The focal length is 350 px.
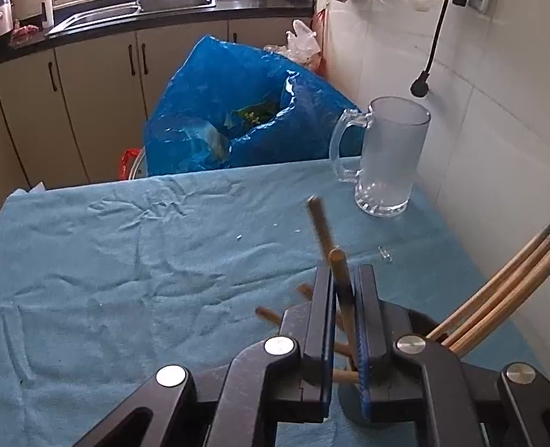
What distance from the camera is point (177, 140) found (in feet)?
2.292

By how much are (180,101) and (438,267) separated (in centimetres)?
57.6

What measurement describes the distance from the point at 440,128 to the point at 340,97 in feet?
0.790

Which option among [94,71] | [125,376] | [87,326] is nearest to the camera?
[125,376]

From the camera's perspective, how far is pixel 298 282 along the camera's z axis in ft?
1.317

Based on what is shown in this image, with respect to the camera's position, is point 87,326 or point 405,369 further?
point 87,326

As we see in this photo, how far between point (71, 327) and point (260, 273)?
0.787ft

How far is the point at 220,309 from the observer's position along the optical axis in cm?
37.6

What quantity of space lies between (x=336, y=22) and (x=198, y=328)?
1.040 metres

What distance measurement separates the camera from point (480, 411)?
6.0cm

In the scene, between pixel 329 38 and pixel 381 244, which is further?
pixel 329 38

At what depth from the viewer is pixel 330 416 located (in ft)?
0.951

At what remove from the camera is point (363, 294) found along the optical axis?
0.346 ft

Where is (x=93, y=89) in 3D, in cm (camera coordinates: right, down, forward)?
(-78.0, -51.7, 124.9)

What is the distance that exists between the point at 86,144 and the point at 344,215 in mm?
1385

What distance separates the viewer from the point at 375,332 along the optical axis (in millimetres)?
85

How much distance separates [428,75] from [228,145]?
17.83 inches

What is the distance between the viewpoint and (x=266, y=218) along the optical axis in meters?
0.477

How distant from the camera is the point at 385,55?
2.458ft

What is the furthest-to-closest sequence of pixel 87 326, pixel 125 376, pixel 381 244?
pixel 381 244
pixel 87 326
pixel 125 376

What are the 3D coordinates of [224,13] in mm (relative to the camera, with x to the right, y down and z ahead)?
(-226, -783, 1166)

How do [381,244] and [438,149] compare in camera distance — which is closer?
[381,244]

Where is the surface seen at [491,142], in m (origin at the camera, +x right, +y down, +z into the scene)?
(0.340, -0.124, 0.471)
